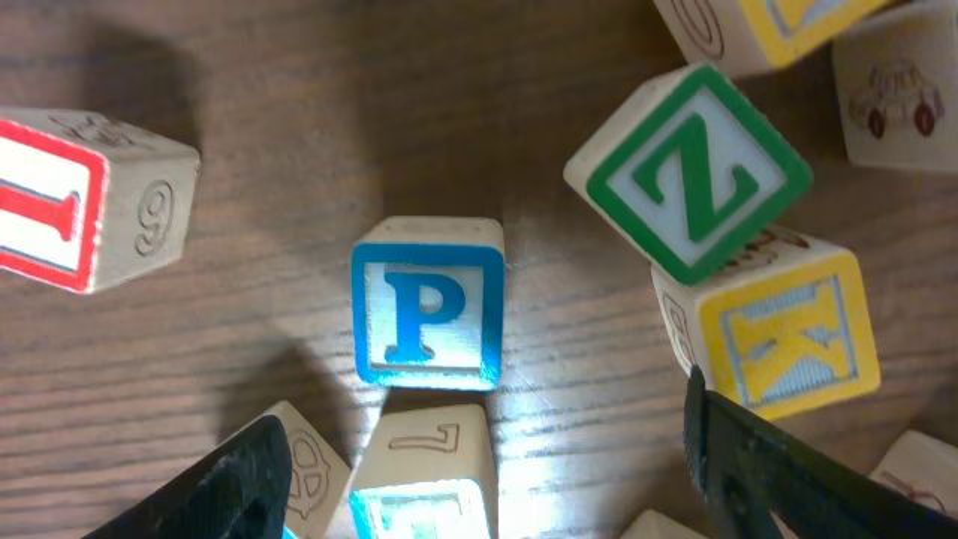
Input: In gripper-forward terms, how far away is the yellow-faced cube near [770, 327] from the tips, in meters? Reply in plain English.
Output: The remaining forward travel before the fingers are even with the yellow-faced cube near [770, 327] is 0.007 meters.
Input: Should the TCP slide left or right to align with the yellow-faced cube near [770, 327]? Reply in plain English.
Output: To grasp the yellow-faced cube near [770, 327], the jaws have to slide right.
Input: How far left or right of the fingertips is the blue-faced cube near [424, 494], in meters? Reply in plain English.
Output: To be in line with the blue-faced cube near [424, 494], the fingertips should slide 0.011 meters left.
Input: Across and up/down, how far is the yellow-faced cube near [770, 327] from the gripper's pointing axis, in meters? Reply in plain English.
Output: To center the yellow-faced cube near [770, 327] on the tool axis, the gripper moves 0.056 meters right and 0.023 meters up.
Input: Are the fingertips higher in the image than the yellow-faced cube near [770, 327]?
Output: No.
